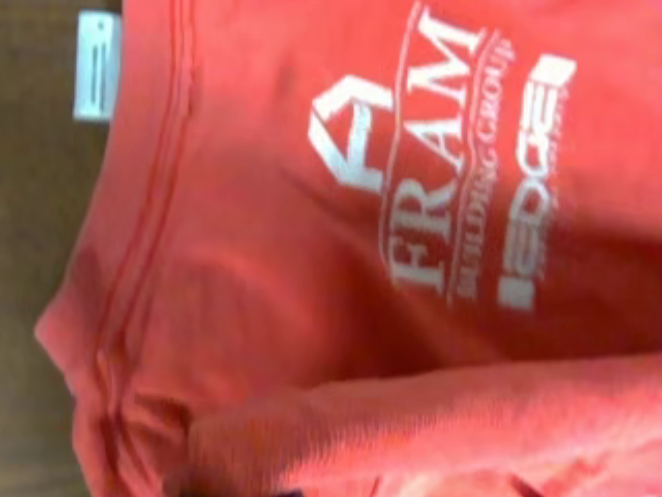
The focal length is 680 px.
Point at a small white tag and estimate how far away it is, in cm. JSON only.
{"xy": [102, 23], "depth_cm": 21.3}
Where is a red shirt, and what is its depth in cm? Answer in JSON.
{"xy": [483, 293], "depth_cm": 24.6}
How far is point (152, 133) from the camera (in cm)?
21.5
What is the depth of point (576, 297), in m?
0.256
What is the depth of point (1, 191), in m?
0.206
